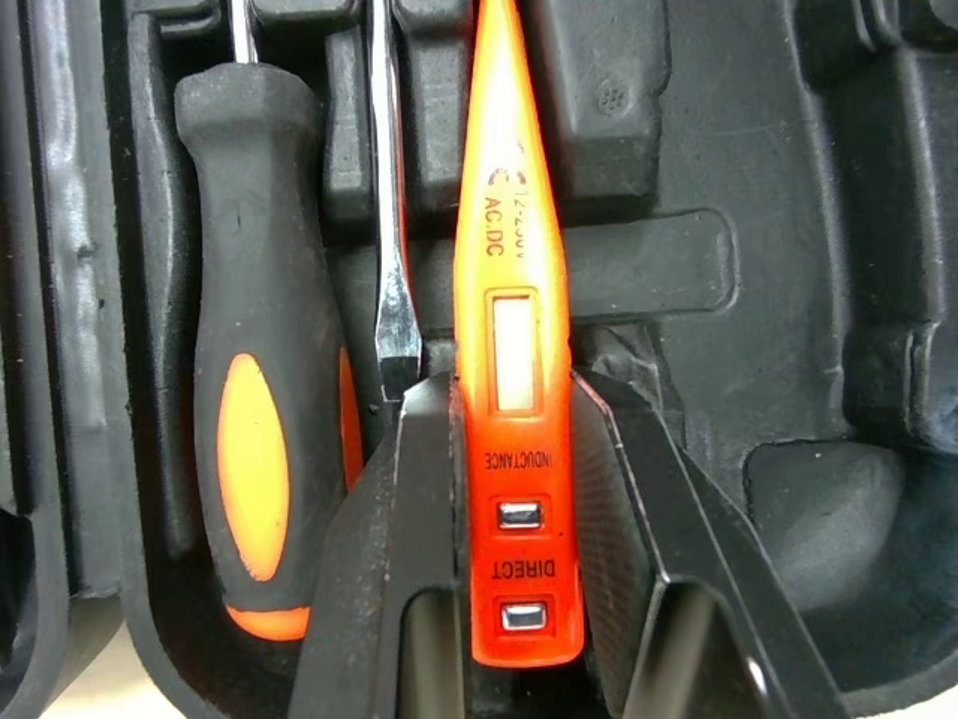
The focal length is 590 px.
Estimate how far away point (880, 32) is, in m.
0.092
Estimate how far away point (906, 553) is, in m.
0.105
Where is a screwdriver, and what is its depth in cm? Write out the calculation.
Location: (256, 435)
Opposite edges: (199, 326), (338, 312)
Span in the image = sqrt((338 - 199)**2 + (326 - 312)**2) = 140 px
Actual span ~ 2.2 cm
Depth = focal length * actual span / span in the image = 590 * 2.2 / 140 = 9.3 cm
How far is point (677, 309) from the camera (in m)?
0.113
